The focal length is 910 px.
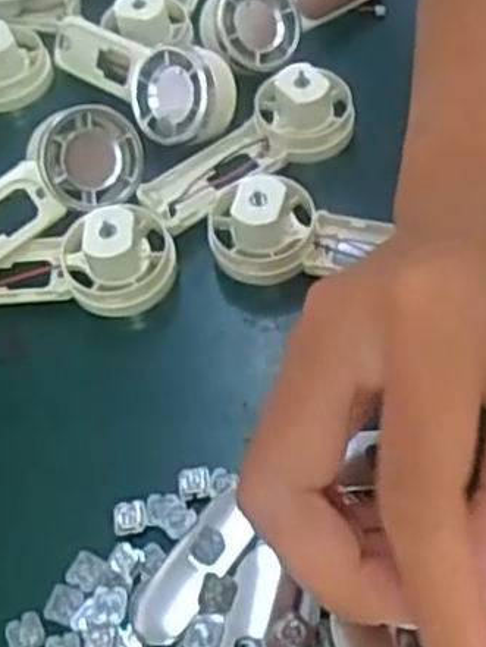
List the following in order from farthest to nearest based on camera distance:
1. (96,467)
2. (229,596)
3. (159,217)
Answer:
(159,217) → (96,467) → (229,596)

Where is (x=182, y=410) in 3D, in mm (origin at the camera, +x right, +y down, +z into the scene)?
(-20, 28, 309)

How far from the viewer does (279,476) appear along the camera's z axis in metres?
0.197

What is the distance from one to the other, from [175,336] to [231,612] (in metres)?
0.097

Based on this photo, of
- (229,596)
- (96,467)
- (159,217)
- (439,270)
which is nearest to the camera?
(439,270)

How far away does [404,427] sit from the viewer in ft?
0.619

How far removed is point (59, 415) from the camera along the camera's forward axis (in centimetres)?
31.3

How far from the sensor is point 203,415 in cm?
30.7

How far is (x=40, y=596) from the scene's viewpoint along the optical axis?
28.3cm

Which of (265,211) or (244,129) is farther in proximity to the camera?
(244,129)

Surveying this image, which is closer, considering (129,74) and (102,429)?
(102,429)

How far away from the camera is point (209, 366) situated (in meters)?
0.317

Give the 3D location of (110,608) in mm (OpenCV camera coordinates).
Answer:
(-38, 81, 278)

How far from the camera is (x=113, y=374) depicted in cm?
32.1

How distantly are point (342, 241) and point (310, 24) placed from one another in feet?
0.365

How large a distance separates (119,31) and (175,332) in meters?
0.144

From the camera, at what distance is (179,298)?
0.335 m

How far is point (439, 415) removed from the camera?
0.189 metres

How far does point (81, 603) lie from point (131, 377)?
0.074 metres

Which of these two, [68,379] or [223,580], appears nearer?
[223,580]

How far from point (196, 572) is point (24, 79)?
215 mm

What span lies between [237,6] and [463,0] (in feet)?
0.302

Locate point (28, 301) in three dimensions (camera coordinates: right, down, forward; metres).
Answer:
(-0.076, -0.009, 0.331)
